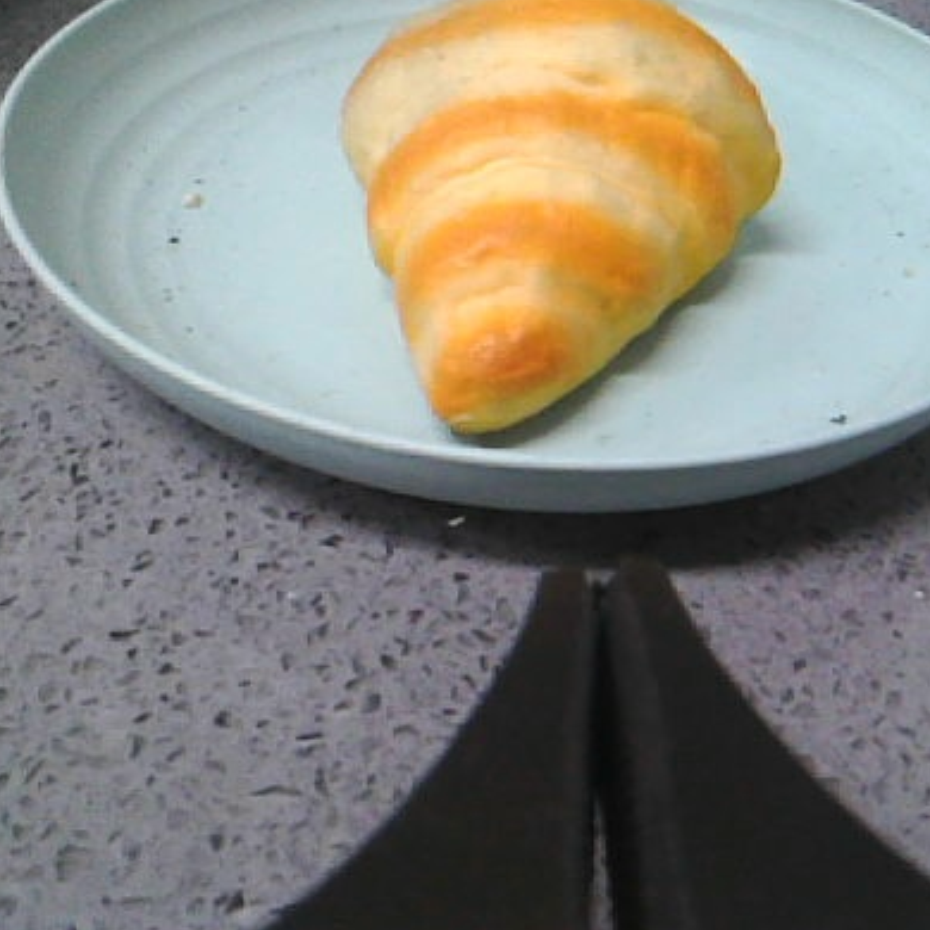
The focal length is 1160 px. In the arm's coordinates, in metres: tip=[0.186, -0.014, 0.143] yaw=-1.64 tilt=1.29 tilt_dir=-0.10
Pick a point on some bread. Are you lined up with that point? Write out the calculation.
Bread: at (561, 149)
Going straight down, the gripper lands at: (596, 857)
Gap right in the image ≈ -0.006 m
Gap up in the image ≈ 0.100 m
Image right, in the arm's axes = (cos(yaw), sin(yaw)) = (cos(-1.64), sin(-1.64)) = (-0.069, -0.998)
Image up, in the arm's axes = (-sin(yaw), cos(yaw)) = (0.998, -0.069)
Move = gap right × image right + gap up × image up = -0.006 × (-0.069, -0.998) + 0.100 × (0.998, -0.069) = (0.100, -0.001) m
Target = tip + move = (0.186, -0.014) + (0.100, -0.001) = (0.286, -0.015) m
Length of the move = √(0.100² + (-0.001)²) = 0.100 m
Lined up (within 0.02 m)? 0.100 ≥ 0.02, so no
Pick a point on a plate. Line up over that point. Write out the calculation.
Plate: at (180, 196)
Going straight down, the gripper lands at: (596, 857)
Gap right in the image ≈ -0.081 m
Gap up in the image ≈ 0.132 m
Image right, in the arm's axes = (cos(yaw), sin(yaw)) = (cos(-1.64), sin(-1.64)) = (-0.069, -0.998)
Image up, in the arm's axes = (-sin(yaw), cos(yaw)) = (0.998, -0.069)
Move = gap right × image right + gap up × image up = -0.081 × (-0.069, -0.998) + 0.132 × (0.998, -0.069) = (0.137, 0.072) m
Target = tip + move = (0.186, -0.014) + (0.137, 0.072) = (0.323, 0.058) m
Length of the move = √(0.137² + 0.072²) = 0.155 m
Lined up before moving (within 0.02 m)? 0.155 ≥ 0.02, so no
